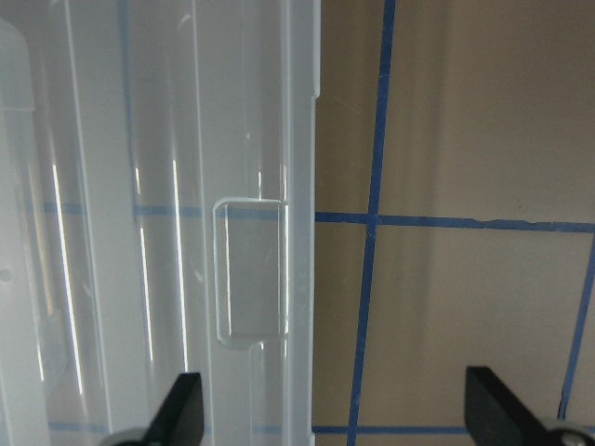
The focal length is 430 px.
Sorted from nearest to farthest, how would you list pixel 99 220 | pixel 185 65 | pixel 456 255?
1. pixel 185 65
2. pixel 99 220
3. pixel 456 255

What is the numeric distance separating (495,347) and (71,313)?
1.446 ft

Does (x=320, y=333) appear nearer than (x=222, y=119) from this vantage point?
No

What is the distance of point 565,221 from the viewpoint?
437 mm

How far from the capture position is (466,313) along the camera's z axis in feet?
1.485

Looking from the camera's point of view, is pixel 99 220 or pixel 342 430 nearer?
pixel 99 220

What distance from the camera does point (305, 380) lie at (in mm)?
264

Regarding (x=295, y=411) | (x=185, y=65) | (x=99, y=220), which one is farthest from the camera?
(x=99, y=220)

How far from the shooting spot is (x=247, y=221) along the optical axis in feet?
1.372

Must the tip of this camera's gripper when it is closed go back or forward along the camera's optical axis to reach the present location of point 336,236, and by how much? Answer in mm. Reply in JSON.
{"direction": "forward", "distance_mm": 267}

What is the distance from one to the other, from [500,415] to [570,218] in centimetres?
39.1

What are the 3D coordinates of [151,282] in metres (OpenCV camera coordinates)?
(-0.146, 0.059, 0.427)

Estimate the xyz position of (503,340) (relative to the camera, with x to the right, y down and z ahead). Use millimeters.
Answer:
(218, 126, 462)

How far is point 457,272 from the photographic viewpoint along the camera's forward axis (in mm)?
442

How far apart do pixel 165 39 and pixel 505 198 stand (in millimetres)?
353

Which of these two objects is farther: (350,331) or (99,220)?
(350,331)

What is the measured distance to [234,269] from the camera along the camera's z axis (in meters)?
0.429

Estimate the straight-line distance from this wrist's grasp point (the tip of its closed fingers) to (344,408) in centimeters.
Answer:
34.2

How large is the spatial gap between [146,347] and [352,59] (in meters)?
0.346

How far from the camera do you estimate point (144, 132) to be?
0.396 metres

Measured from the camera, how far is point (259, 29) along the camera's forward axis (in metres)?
0.383

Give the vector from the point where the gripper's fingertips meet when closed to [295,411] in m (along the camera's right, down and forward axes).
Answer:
(-0.014, 0.063, 0.116)

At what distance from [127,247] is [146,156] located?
0.090m

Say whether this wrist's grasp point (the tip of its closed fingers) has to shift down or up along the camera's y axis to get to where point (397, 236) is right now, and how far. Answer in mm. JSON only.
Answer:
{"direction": "up", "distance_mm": 44}

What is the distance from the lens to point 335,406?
18.42 inches

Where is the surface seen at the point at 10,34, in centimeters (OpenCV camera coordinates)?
(-24.9, -16.2, 36.9)

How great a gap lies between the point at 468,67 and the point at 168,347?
400 millimetres
